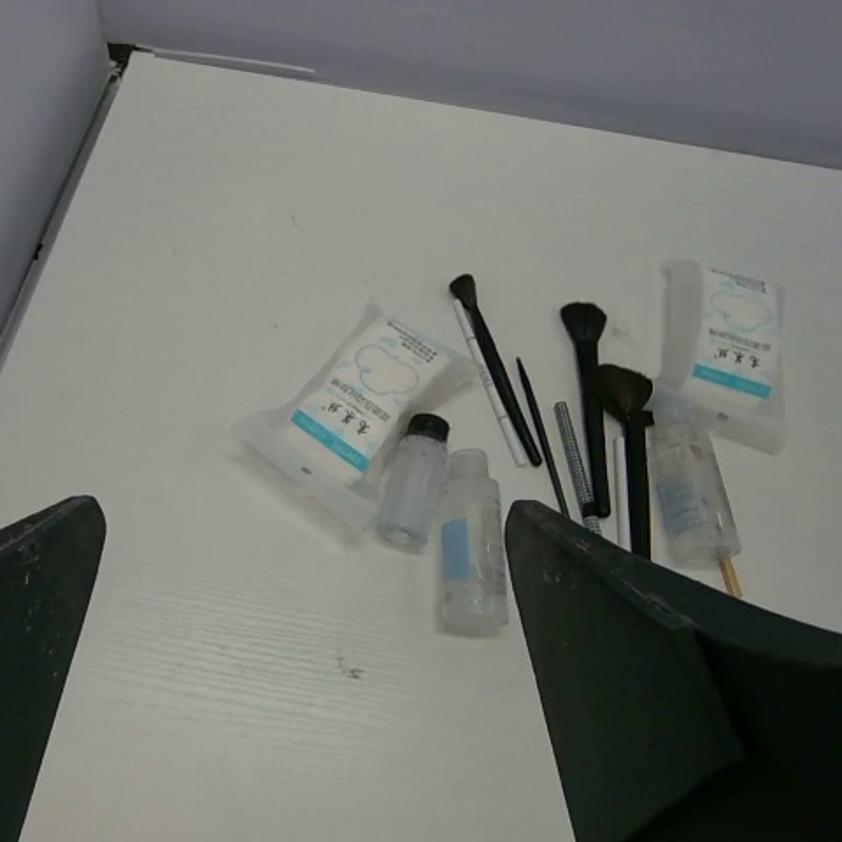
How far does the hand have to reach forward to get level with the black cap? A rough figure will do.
Approx. 23 centimetres.
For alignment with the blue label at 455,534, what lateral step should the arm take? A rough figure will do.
Right by 9 centimetres.
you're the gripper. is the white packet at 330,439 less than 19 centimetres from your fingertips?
Nope.
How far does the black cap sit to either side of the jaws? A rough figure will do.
Right by 7 centimetres.
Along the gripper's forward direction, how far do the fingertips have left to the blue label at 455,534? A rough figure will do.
Approx. 15 centimetres.
